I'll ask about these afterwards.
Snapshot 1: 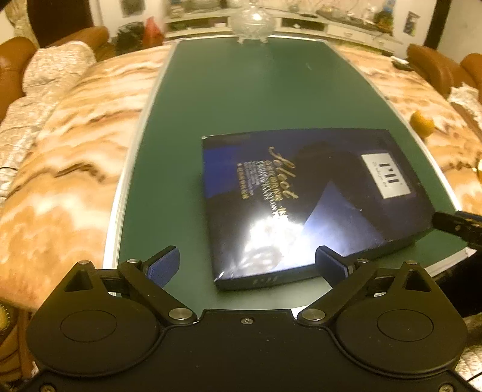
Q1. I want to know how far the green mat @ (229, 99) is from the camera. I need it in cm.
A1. It's about 41.5 centimeters away.

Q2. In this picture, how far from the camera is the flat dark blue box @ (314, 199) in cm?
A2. The camera is 21.5 centimeters from the flat dark blue box @ (314, 199).

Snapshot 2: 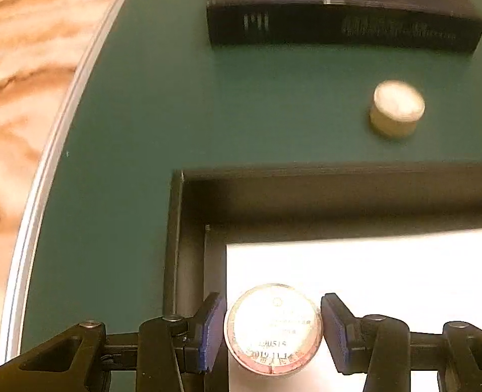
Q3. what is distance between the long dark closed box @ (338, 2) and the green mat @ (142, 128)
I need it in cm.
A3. 20.4 centimeters

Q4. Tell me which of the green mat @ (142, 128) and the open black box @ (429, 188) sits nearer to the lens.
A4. I'd say the open black box.

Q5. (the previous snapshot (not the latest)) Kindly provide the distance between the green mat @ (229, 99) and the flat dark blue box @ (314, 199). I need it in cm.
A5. Approximately 29.3 centimeters.

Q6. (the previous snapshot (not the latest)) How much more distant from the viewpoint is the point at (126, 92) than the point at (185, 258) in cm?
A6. About 22.8 centimeters further away.

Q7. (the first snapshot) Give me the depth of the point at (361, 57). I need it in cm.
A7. The depth is 69.4 centimeters.

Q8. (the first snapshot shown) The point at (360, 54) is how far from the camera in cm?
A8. Approximately 70.7 centimeters.

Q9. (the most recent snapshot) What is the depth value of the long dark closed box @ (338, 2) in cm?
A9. 30.0 centimeters or so.

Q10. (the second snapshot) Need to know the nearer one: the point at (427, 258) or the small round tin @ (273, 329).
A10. The small round tin @ (273, 329), it seems.

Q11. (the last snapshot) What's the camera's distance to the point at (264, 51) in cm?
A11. Roughly 33.8 centimeters.

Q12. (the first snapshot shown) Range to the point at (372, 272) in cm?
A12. Close to 8.3 centimeters.

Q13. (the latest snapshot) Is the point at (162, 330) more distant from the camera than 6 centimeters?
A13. yes

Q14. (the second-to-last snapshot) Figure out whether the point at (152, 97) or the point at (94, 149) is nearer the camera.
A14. The point at (94, 149) is closer to the camera.

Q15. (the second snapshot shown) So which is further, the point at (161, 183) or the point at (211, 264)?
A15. I think the point at (161, 183).

